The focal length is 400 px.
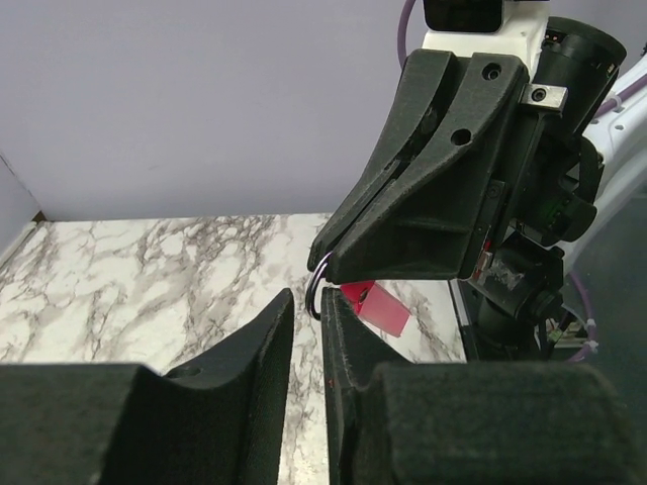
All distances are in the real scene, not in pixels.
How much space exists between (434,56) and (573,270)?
48.8 cm

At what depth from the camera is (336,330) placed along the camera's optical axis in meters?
0.099

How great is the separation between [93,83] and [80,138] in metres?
0.111

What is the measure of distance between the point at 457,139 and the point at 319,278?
0.085m

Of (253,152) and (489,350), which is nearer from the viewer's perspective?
(489,350)

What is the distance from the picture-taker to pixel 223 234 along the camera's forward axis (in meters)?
0.670

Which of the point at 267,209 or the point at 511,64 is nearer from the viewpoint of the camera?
the point at 511,64

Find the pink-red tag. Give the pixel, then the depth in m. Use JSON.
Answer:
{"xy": [376, 307], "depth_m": 0.183}

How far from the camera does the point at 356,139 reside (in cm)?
66.1

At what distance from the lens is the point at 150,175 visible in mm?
717

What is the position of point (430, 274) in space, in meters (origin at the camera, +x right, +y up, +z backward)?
(0.046, -0.012, -0.177)

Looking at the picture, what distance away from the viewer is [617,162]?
32.1 centimetres

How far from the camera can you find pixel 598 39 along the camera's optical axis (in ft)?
0.751

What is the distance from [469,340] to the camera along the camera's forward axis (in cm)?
48.4

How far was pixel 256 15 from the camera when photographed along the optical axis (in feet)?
1.773

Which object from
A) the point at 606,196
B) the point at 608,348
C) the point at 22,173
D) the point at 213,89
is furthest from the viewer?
the point at 22,173

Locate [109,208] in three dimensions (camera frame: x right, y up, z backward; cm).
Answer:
(-42.5, 7.7, -76.8)

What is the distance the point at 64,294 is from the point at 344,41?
558 millimetres
